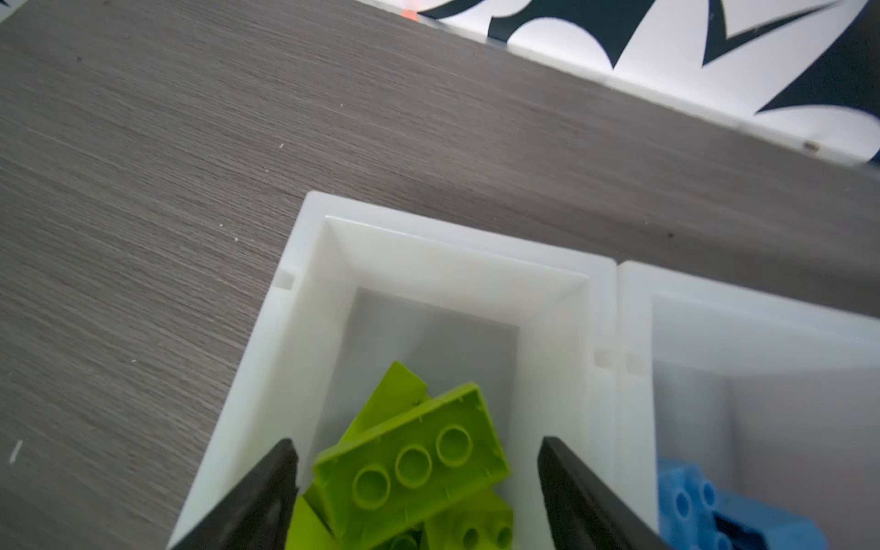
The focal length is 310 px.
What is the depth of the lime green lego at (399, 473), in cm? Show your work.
Real size ≈ 6.5 cm
Edges: (324, 509), (494, 429)
Size in pixels = √((494 - 324)² + (509 - 429)²) = 188 px
Distance from the camera = focal length × real size / size in pixels = 310 × 6.5 / 188 = 10.7 cm
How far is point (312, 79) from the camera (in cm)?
25.0
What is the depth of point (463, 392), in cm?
11.6
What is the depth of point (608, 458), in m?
0.093
